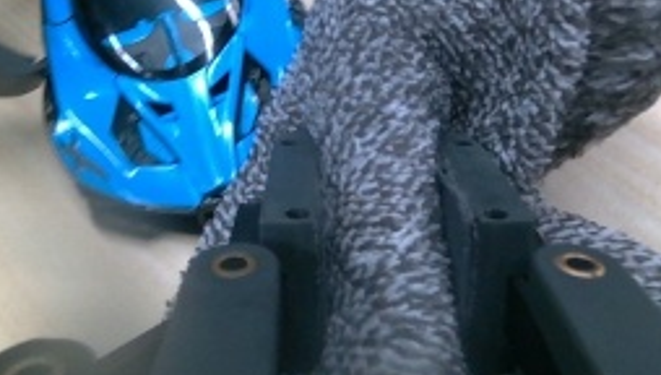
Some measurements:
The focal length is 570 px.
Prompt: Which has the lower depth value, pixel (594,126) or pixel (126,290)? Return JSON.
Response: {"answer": "pixel (594,126)"}

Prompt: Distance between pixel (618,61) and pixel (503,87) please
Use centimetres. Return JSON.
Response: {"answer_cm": 1.6}

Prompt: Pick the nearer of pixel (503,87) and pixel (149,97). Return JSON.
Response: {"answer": "pixel (503,87)"}

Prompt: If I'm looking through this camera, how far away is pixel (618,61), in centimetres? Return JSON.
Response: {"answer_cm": 7.6}

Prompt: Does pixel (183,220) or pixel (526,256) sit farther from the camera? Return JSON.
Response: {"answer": "pixel (183,220)"}

